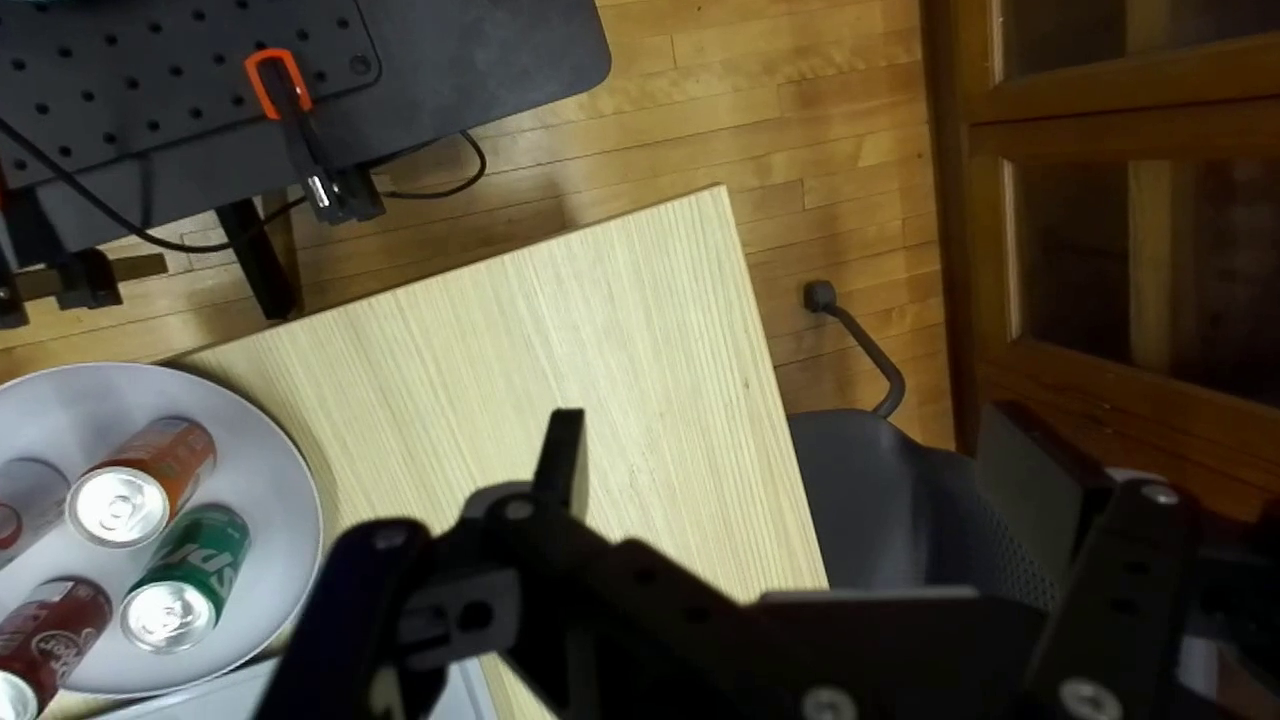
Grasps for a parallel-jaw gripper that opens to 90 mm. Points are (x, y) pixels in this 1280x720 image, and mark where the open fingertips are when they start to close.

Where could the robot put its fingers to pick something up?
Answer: [[82, 451], [189, 524]]

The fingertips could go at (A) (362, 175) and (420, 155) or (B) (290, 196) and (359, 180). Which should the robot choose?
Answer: B

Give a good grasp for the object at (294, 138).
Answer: [[272, 147], [335, 132]]

